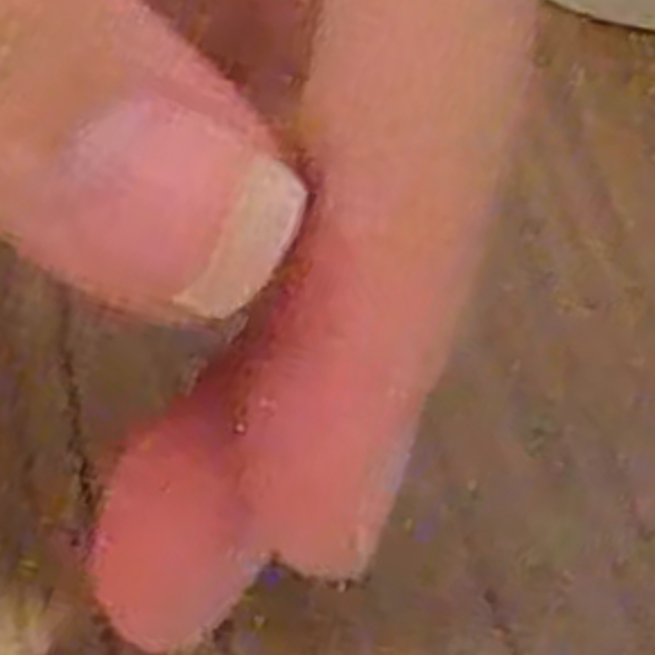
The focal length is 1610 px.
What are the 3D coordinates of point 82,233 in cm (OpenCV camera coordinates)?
(-1.5, -0.6, 9.9)

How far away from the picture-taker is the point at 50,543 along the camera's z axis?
18.7 cm

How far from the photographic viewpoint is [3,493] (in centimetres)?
19.1

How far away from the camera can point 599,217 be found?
8.52 inches

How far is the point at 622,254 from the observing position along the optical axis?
0.696 feet

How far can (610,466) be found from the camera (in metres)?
0.20

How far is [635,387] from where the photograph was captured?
0.20 metres

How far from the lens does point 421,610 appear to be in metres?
0.18

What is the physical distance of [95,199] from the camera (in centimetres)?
10.0

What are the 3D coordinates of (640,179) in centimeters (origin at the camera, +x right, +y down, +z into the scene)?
(4.3, -2.0, 22.0)

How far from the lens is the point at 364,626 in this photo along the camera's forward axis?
7.27 inches
